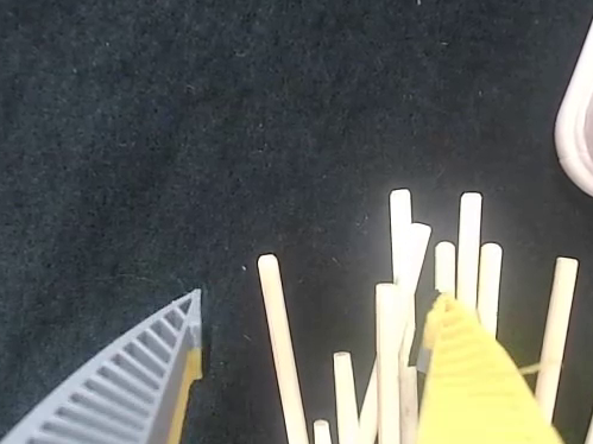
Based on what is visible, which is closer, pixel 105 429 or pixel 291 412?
pixel 105 429

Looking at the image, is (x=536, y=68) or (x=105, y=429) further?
(x=536, y=68)

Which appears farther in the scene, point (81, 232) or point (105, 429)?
point (81, 232)

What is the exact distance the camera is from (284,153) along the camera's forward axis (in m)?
0.157

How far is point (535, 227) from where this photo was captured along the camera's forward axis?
16.5cm

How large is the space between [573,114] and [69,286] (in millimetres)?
154

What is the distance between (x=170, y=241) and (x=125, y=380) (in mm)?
62

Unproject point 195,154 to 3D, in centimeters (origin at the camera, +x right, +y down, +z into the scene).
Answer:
(-2.9, -1.9, 15.4)

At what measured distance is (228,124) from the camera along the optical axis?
0.155 meters

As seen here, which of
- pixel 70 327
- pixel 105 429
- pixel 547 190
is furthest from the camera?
pixel 547 190

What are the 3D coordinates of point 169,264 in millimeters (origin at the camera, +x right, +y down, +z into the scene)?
(-36, 12, 151)

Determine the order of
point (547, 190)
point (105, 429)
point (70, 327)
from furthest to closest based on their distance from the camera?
point (547, 190)
point (70, 327)
point (105, 429)

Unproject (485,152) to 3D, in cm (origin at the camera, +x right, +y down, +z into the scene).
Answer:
(5.6, -2.1, 16.5)

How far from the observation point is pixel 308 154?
0.158m

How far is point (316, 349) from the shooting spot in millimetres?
154

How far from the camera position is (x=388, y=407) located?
0.501ft

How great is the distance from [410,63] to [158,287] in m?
0.098

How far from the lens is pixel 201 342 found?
114mm

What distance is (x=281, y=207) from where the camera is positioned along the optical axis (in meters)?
0.156

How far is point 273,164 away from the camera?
0.512 feet

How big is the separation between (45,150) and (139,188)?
28mm

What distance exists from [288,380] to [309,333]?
15 mm

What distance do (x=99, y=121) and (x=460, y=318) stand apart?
0.356 ft
